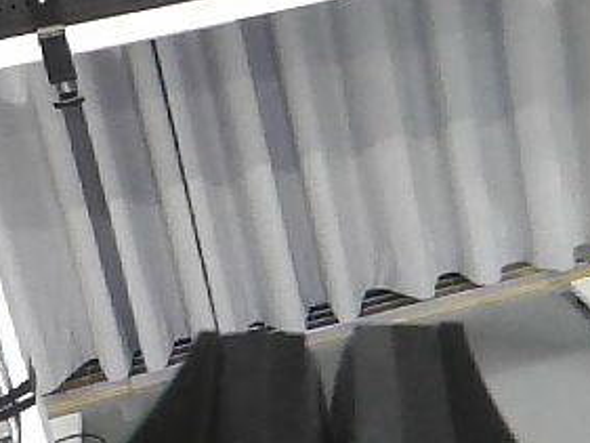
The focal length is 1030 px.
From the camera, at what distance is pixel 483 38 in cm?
197.7

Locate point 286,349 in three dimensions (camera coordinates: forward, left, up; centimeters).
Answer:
(11.5, 0.1, -1.4)

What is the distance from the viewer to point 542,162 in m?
2.049

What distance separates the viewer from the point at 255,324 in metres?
2.121

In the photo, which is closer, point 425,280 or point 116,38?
point 116,38

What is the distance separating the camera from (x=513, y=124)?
204.9cm

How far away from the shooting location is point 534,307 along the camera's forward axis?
2065 mm

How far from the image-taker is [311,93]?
1918 mm

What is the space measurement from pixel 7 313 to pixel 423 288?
90.7cm

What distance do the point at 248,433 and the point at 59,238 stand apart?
1912 millimetres

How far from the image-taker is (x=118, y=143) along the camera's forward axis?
1.880 metres

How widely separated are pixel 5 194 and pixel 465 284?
0.932 metres

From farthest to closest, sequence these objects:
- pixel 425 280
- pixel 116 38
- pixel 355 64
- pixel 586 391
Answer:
pixel 425 280
pixel 355 64
pixel 586 391
pixel 116 38

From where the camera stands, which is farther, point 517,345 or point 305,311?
point 305,311

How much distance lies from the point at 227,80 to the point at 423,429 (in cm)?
180.5

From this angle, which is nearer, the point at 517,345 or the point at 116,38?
the point at 116,38

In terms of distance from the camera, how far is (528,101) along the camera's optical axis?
200.8 centimetres

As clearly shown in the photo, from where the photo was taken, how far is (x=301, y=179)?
1.993 m

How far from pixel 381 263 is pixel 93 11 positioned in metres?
1.093

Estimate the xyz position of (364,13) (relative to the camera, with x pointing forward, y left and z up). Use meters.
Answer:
(1.886, -0.130, 0.386)

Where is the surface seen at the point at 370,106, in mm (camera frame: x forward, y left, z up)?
(1960, -146, 221)

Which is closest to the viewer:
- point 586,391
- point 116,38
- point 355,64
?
point 116,38
